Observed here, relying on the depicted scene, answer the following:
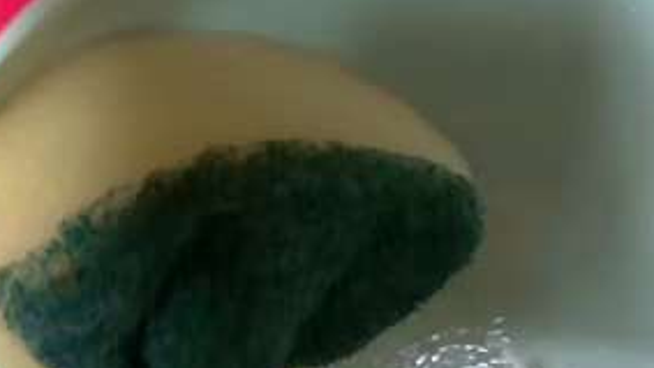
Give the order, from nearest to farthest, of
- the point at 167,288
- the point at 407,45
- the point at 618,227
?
1. the point at 167,288
2. the point at 407,45
3. the point at 618,227

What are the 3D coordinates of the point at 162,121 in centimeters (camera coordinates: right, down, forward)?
(-1.8, -0.7, 7.9)

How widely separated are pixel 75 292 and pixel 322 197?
1.12 inches

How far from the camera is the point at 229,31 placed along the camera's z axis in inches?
3.56

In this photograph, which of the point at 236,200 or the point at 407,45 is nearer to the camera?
the point at 236,200

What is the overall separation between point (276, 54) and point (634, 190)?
0.062 m

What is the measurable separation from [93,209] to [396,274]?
0.038m

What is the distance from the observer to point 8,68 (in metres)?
0.079

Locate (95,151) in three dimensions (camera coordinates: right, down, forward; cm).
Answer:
(-2.4, -0.3, 7.6)

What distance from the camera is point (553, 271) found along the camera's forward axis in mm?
122

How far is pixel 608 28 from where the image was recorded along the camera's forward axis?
0.111 m

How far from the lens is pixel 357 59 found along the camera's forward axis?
0.098 metres

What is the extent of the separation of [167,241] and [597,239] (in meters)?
0.073

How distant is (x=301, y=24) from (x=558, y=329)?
6.6cm

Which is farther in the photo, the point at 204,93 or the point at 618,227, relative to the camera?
the point at 618,227

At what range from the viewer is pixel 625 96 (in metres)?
0.116

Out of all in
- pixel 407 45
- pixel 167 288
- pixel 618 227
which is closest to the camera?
pixel 167 288

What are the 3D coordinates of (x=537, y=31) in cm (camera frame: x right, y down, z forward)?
(2.8, -2.1, 10.7)

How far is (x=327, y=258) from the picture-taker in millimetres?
86

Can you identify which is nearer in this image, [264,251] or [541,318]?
[264,251]

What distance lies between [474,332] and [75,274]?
0.221ft

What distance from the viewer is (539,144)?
0.113 m

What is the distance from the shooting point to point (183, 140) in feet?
0.256
